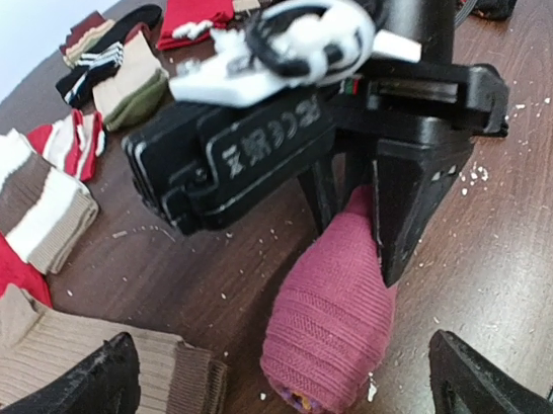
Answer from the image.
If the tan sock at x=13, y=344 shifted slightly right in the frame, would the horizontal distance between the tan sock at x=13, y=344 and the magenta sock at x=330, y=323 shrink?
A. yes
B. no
A
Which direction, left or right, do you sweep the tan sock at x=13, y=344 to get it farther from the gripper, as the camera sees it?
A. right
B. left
B
